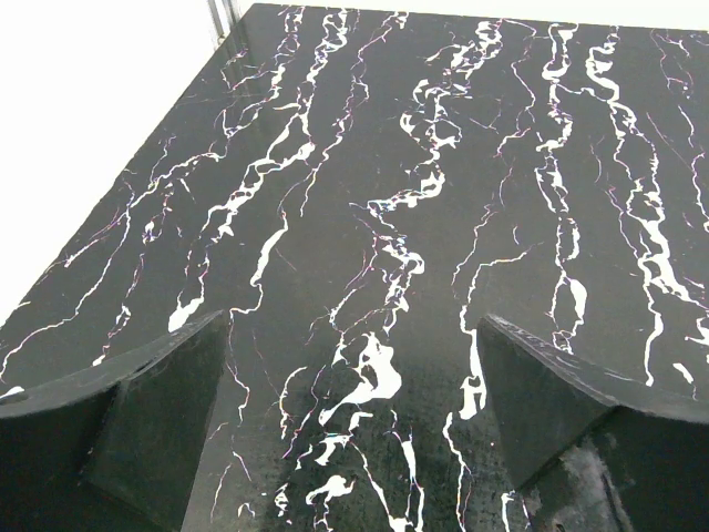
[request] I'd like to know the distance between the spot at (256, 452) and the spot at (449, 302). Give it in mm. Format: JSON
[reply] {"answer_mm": 136}
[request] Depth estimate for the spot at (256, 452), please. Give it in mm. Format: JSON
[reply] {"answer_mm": 216}
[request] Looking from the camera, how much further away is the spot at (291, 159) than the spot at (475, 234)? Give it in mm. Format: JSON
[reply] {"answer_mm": 54}
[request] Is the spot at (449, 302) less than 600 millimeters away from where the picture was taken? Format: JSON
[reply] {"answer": true}
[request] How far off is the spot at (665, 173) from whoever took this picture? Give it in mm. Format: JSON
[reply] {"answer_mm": 312}
